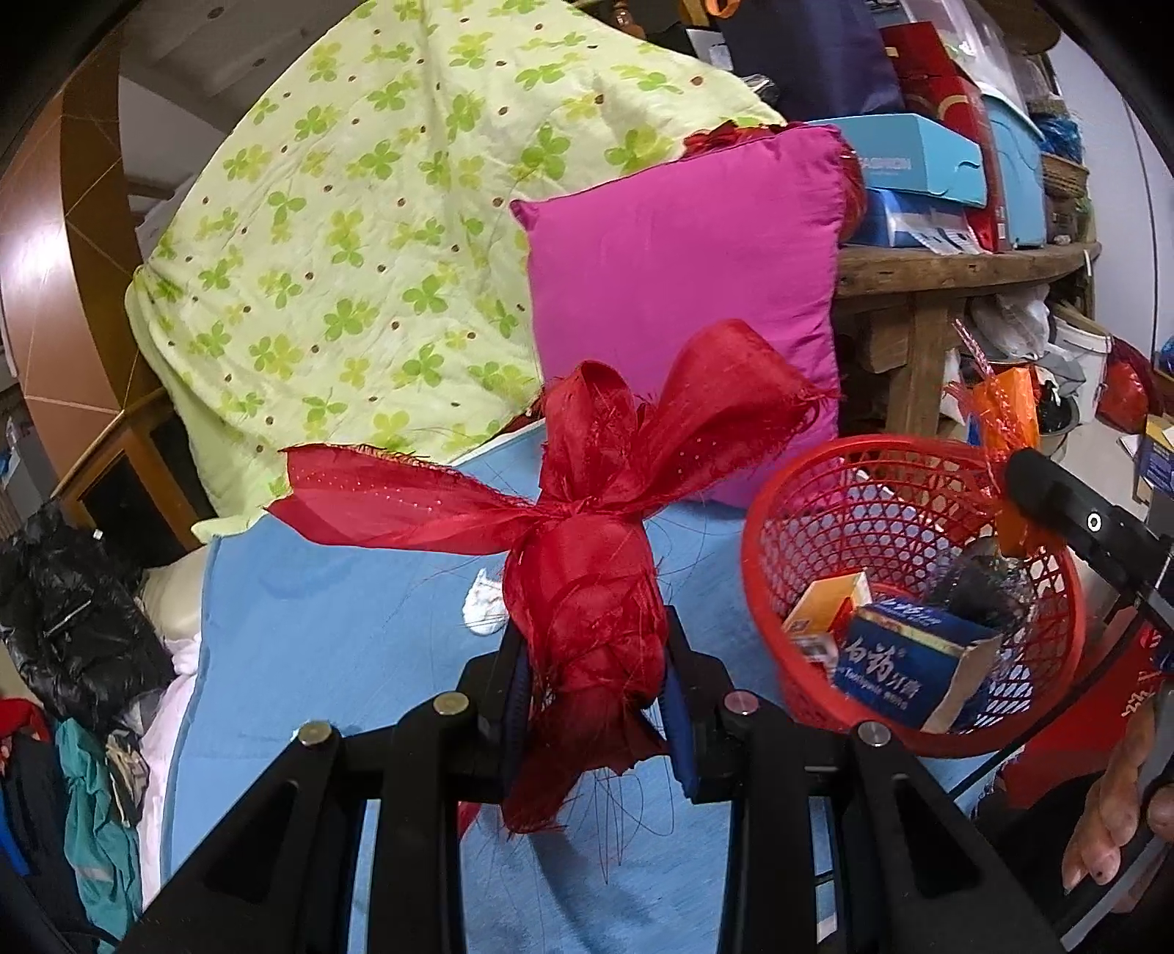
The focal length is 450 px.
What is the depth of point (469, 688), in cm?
8.3
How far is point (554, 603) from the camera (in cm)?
9.6
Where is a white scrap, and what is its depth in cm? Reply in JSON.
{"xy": [485, 606], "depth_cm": 41.4}
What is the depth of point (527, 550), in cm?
10.7
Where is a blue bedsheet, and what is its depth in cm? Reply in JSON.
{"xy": [331, 624], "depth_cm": 51.0}
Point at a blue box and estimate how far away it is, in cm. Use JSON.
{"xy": [918, 661], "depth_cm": 17.8}
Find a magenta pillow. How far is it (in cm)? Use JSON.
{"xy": [683, 294], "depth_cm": 34.9}
